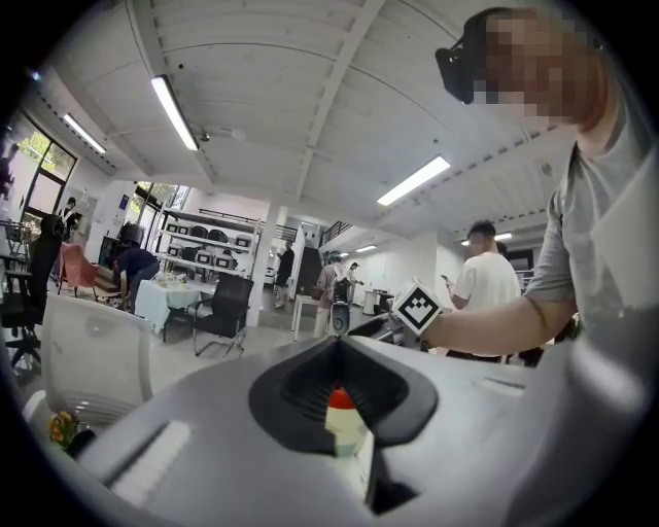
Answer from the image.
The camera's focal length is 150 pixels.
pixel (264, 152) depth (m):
2.04
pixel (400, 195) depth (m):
2.01
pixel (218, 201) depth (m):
6.22
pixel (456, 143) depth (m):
1.28
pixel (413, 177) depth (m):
1.60
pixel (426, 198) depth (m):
2.33
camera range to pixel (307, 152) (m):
1.79
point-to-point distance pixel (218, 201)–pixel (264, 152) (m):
6.21
